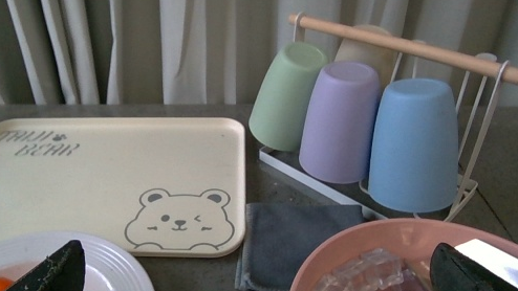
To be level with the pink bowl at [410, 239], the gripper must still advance 16.0 cm.
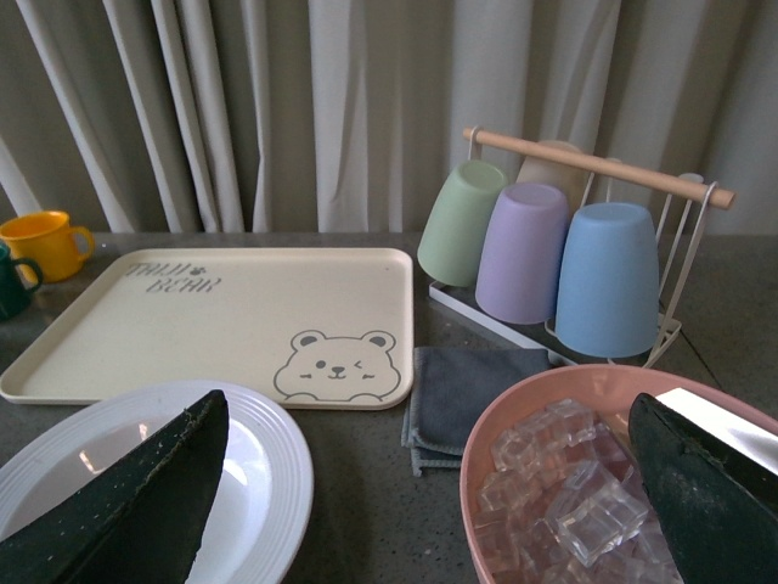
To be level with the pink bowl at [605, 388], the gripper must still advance 16.1 cm.
